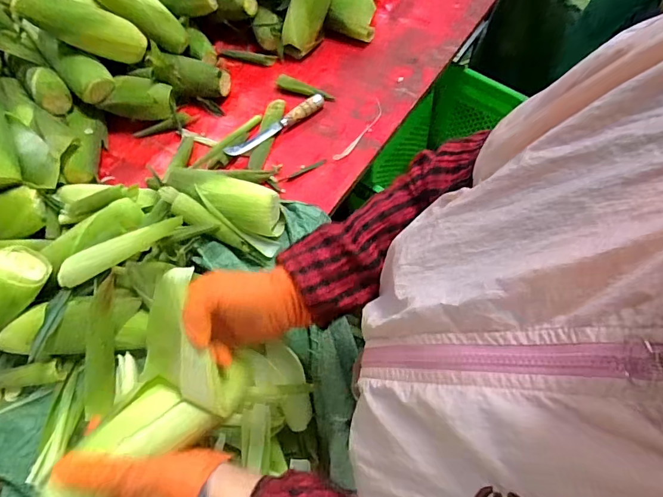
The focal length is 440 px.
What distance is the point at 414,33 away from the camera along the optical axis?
34.10 inches

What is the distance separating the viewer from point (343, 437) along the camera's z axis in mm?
681

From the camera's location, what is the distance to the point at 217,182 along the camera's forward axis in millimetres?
658

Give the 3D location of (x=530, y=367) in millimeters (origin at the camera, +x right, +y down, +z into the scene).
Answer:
(102, 61, 224)

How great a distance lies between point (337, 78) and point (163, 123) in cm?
33.6

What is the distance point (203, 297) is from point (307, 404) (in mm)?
387

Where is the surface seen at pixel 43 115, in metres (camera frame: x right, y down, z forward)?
(-0.480, -0.222, 0.728)

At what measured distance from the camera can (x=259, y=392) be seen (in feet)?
2.242

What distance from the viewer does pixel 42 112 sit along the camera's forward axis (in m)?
0.728

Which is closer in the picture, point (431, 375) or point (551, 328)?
point (551, 328)

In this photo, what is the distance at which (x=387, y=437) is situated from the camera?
11.33 inches

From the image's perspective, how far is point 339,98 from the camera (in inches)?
32.18

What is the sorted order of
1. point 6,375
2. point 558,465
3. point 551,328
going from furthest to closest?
point 6,375, point 551,328, point 558,465

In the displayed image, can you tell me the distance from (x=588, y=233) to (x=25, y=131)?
78.9 centimetres

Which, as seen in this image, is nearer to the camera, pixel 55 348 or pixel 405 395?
pixel 405 395

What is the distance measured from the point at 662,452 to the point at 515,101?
3.308 ft

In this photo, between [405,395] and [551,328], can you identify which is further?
[405,395]

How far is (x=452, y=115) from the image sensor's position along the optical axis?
1081 mm

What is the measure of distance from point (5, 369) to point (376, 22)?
0.873 m

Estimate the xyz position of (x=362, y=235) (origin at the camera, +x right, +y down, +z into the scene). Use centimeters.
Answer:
(2.9, -1.2, 40.8)

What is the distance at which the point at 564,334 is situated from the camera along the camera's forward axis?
214 millimetres

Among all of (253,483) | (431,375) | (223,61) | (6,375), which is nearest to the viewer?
(431,375)

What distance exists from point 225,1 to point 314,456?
85.0 cm
